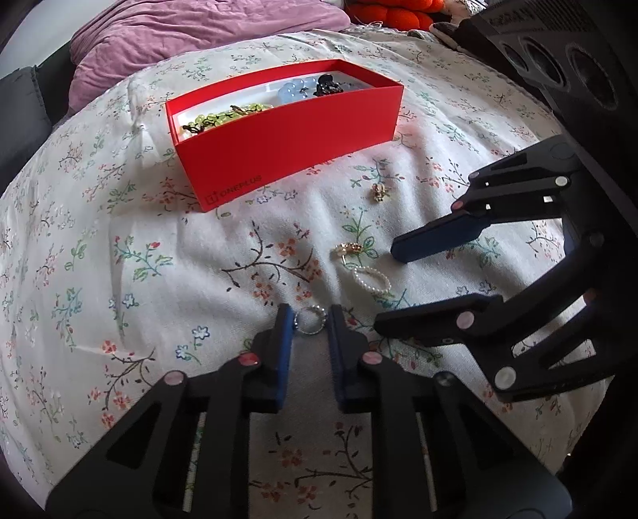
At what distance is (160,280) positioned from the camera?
12.3 cm

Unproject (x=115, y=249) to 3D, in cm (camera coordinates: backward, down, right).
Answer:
(-13.0, -0.1, -13.2)

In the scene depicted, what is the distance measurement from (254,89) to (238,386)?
0.718ft

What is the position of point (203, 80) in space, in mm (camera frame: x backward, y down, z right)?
(-263, -241, -148)

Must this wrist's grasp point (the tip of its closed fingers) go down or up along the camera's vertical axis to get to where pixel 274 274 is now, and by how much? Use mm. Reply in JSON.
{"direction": "up", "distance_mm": 23}

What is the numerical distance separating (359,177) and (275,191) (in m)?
0.06

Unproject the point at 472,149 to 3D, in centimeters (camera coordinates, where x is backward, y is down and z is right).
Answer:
(-19.4, -10.3, 16.7)

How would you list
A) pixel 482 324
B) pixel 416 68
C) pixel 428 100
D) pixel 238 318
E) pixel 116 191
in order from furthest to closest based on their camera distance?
pixel 416 68 → pixel 428 100 → pixel 116 191 → pixel 238 318 → pixel 482 324

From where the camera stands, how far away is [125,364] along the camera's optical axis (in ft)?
0.31

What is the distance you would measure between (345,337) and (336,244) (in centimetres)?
6.0

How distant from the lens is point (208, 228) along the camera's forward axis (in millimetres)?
146

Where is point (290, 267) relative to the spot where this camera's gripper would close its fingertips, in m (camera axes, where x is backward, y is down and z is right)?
(0.000, -0.026, -0.009)

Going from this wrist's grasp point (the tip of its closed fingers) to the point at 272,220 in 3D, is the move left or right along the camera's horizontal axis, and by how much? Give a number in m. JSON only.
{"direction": "left", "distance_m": 0.021}

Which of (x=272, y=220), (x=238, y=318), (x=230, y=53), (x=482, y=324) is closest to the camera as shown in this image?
(x=482, y=324)

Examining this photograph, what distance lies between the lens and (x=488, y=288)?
12.1 centimetres

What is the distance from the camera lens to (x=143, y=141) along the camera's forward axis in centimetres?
20.0

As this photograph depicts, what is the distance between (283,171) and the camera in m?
0.17

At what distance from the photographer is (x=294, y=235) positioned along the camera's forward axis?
0.14 meters

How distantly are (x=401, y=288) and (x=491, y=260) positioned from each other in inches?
2.83

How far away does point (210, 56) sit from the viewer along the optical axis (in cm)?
29.4

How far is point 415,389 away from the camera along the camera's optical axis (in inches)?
2.48

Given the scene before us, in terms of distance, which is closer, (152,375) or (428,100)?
(152,375)

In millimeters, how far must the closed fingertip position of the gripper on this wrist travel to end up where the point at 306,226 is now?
51

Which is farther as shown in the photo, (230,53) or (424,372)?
(230,53)

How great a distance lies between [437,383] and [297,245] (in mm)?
100

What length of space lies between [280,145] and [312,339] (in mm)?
119

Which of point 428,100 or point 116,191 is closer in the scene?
point 116,191
